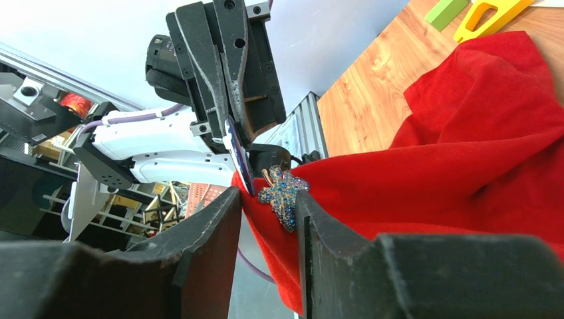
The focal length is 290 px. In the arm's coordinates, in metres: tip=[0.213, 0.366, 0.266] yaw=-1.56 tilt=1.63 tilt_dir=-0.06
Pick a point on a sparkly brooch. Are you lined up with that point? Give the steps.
Sparkly brooch: at (277, 195)
Spot straight below the gripper: (267, 192)
Gap right in the picture ≈ 0.004 m
Gap up in the picture ≈ -0.004 m
Picture right, in the arm's axes = (cos(yaw), sin(yaw)) = (cos(-1.56), sin(-1.56)) = (0.011, -1.000)
Picture up, in the arm's axes = (-sin(yaw), cos(yaw)) = (1.000, 0.011)
Move = gap right × picture right + gap up × picture up = 0.004 × (0.011, -1.000) + (-0.004) × (1.000, 0.011) = (-0.004, -0.004) m
Goal = tip + move = (0.213, 0.366) + (-0.004, -0.004) = (0.209, 0.362) m
Distance to move = √((-0.004)² + (-0.004)²) = 0.006 m
Lined up (within 0.02 m)? 0.006 < 0.02, so yes
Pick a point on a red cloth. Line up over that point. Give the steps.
Red cloth: at (465, 177)
Spot straight below the gripper: (267, 192)
Gap right in the picture ≈ 0.053 m
Gap up in the picture ≈ 0.046 m
Picture right, in the arm's axes = (cos(yaw), sin(yaw)) = (cos(-1.56), sin(-1.56)) = (0.011, -1.000)
Picture up, in the arm's axes = (-sin(yaw), cos(yaw)) = (1.000, 0.011)
Move = gap right × picture right + gap up × picture up = 0.053 × (0.011, -1.000) + 0.046 × (1.000, 0.011) = (0.047, -0.052) m
Goal = tip + move = (0.213, 0.366) + (0.047, -0.052) = (0.260, 0.314) m
Distance to move = √(0.047² + (-0.052)²) = 0.070 m
Lined up already (within 0.02 m)? 0.070 ≥ 0.02, so no
